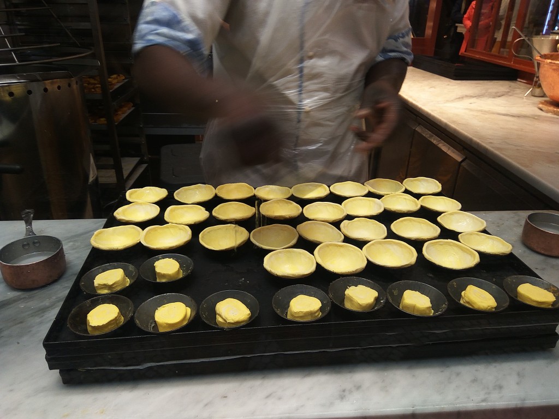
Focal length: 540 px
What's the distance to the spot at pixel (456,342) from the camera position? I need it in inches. 27.3 inches
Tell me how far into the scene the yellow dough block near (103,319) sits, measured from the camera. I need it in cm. 65.0 centimetres
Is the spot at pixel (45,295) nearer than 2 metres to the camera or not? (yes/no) yes
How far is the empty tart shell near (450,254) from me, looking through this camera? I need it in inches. 32.9 inches
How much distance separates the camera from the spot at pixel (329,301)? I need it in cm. 70.8 centimetres
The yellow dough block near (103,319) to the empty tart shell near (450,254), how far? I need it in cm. 51.8 centimetres
